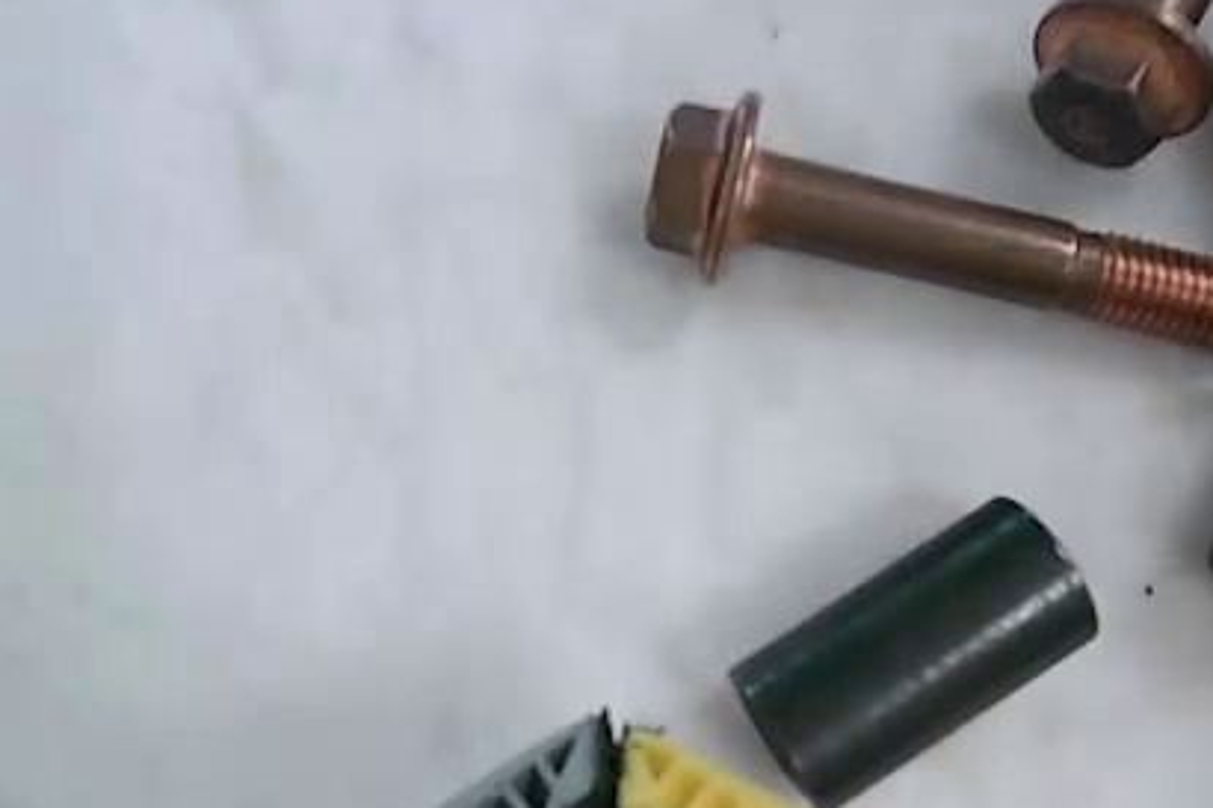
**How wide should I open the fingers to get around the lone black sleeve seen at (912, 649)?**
18 millimetres

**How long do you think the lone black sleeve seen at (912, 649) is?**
37 millimetres

